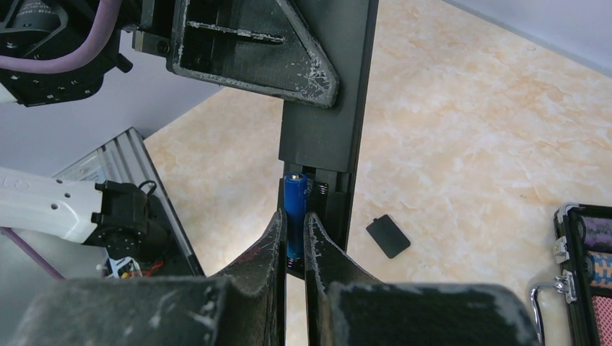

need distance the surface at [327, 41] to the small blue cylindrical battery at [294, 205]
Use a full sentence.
distance from the surface at [327, 41] to the small blue cylindrical battery at [294, 205] is roughly 7.0 cm
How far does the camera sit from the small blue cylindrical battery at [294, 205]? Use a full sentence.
The camera is separated from the small blue cylindrical battery at [294, 205] by 13.5 cm.
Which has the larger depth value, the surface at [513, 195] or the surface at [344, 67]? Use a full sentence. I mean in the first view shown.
From the camera's viewpoint, the farther of the surface at [513, 195] and the surface at [344, 67] is the surface at [513, 195].
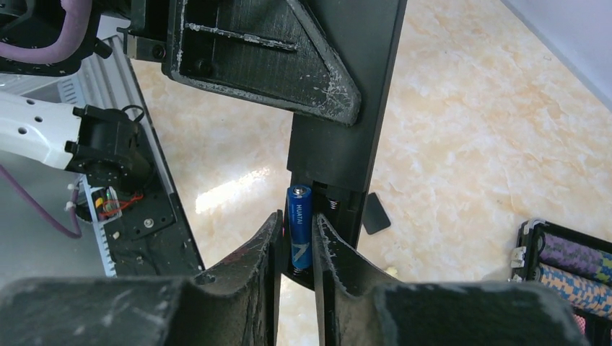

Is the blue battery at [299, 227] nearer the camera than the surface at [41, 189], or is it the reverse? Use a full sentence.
Of the surface at [41, 189] and the blue battery at [299, 227], the one nearer the lens is the blue battery at [299, 227].
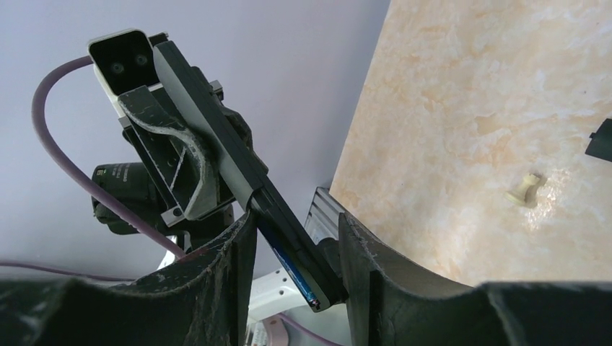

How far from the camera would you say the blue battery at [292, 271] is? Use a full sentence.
The range from the camera to the blue battery at [292, 271] is 13.2 cm.
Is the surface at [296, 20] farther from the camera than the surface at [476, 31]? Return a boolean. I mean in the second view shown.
False
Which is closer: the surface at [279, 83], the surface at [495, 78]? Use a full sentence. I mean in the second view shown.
Of the surface at [495, 78] and the surface at [279, 83], the one nearer the lens is the surface at [279, 83].
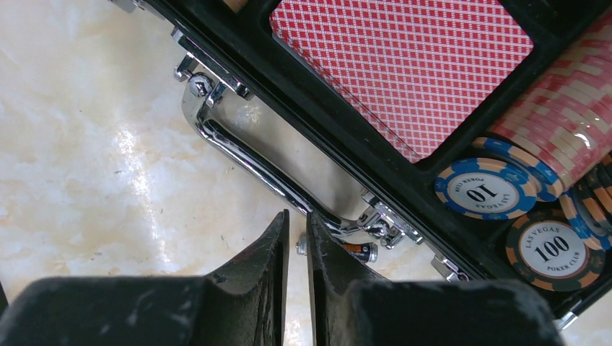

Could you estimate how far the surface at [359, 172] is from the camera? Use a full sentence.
The estimated depth of the surface at [359, 172] from the camera is 11.9 cm.
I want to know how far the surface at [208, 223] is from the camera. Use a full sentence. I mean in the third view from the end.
Along the camera's viewing axis, the surface at [208, 223] is 47.3 cm out.
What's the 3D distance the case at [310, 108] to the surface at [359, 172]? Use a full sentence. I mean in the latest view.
Taking depth into account, the case at [310, 108] and the surface at [359, 172] are 3.1 cm apart.
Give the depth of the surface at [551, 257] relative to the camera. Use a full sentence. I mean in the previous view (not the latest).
The picture puts the surface at [551, 257] at a depth of 33.0 cm.
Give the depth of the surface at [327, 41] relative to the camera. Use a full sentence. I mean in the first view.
Seen from the camera, the surface at [327, 41] lies at a depth of 12.7 cm.
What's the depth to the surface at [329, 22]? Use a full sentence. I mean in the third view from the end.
The distance from the camera to the surface at [329, 22] comes out to 11.7 cm.
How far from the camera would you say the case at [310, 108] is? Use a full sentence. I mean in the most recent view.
In camera coordinates, the case at [310, 108] has a depth of 11.1 cm.
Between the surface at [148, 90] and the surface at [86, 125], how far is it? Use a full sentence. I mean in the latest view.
The segment joining the surface at [86, 125] and the surface at [148, 90] has a length of 3.6 cm.
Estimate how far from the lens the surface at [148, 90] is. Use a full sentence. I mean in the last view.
The camera depth at the surface at [148, 90] is 14.7 cm.
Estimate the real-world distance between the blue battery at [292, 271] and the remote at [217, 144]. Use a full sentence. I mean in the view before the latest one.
Measured point to point, the blue battery at [292, 271] and the remote at [217, 144] are 6.5 cm apart.
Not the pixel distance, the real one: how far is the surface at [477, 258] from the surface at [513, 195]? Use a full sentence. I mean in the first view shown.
The Euclidean distance from the surface at [477, 258] to the surface at [513, 195] measures 11.0 cm.
